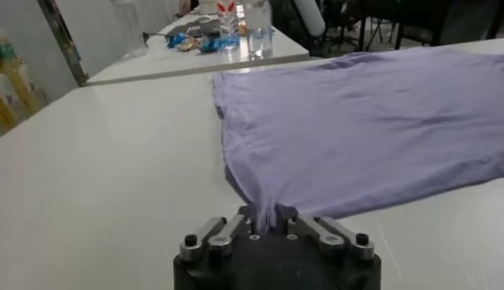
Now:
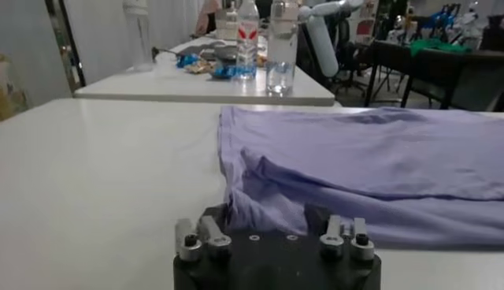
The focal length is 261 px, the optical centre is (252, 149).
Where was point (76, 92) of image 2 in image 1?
[87, 81]
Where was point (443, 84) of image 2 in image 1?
[431, 26]
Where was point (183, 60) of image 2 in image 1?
[172, 40]
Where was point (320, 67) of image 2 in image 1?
[306, 27]
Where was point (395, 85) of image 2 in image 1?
[387, 35]
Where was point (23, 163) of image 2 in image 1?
[70, 134]
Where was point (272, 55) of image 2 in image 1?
[249, 23]
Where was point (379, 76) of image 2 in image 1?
[371, 28]
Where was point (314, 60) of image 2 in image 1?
[300, 21]
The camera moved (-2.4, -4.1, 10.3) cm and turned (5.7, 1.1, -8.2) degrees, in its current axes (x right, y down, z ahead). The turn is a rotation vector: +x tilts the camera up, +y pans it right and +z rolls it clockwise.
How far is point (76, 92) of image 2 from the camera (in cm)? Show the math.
In image 1: (87, 81)
Lens distortion: small
Without the rotation = (87, 81) rotated by (-5.7, -1.1, 8.2) degrees = (94, 85)
Parallax in x = 94 − 76 = 18 px
Pixels from centre = 94 − 252 = -158 px
Depth = (focal length × move right − pixels from centre × move ahead) ÷ parallax = (261 × (-2.4) − (-158) × 10.3) ÷ 18 = (-626.4 − (-1627.4)) ÷ 18 = 1001 ÷ 18 = 55.6 cm
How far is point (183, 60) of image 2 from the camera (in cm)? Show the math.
In image 1: (172, 40)
Lens distortion: small
Without the rotation = (172, 40) rotated by (-5.7, -1.1, 8.2) degrees = (184, 59)
Parallax in x = 184 − 183 = 1 px, too small to triangulate
Depth by eye ≈ 88.9 cm
